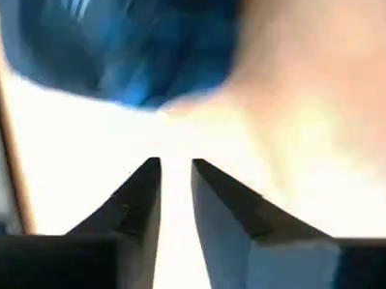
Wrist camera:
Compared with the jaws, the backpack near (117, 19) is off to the left.
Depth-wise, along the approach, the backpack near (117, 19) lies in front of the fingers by 0.087 metres.
